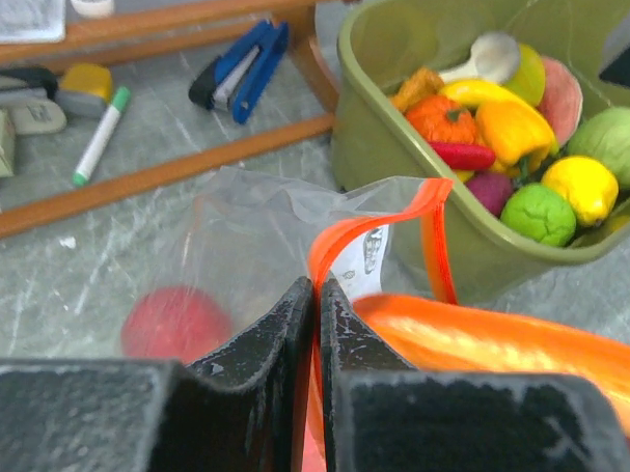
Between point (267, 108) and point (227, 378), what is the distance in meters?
0.48

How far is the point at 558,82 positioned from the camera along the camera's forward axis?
20.93 inches

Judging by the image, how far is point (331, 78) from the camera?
52.3 cm

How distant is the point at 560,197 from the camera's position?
0.41 m

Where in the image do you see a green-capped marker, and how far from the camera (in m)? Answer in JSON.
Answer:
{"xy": [99, 140], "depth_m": 0.436}

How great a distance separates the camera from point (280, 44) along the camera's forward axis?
521 mm

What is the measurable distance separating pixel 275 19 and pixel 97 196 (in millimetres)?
294

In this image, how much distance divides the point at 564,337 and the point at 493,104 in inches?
14.82

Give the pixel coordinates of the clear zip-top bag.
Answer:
(239, 223)

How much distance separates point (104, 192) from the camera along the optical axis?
16.68 inches

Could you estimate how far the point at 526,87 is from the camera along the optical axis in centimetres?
50.8

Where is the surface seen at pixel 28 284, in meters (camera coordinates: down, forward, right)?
(0.042, 0.391, -0.244)

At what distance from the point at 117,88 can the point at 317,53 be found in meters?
0.23

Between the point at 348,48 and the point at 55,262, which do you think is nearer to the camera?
the point at 348,48

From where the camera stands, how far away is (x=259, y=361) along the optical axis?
0.265ft

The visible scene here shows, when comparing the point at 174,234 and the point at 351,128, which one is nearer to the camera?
the point at 351,128

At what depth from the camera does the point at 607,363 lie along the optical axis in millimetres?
154

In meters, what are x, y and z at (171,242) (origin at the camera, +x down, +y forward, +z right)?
(0.006, 0.425, -0.133)

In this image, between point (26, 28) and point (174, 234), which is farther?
point (174, 234)
